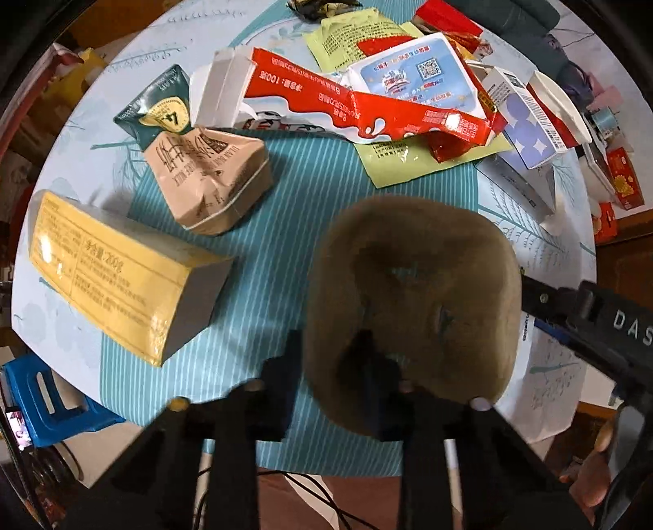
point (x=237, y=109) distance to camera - 8.6 centimeters
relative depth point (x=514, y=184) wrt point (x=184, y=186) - 4.8 centimeters
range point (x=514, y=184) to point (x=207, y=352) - 22.0 centimeters
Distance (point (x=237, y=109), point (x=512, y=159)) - 17.4 centimeters
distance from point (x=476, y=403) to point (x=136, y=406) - 17.0 centimeters
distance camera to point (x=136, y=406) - 10.1 centimeters
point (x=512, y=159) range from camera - 12.5 centimeters
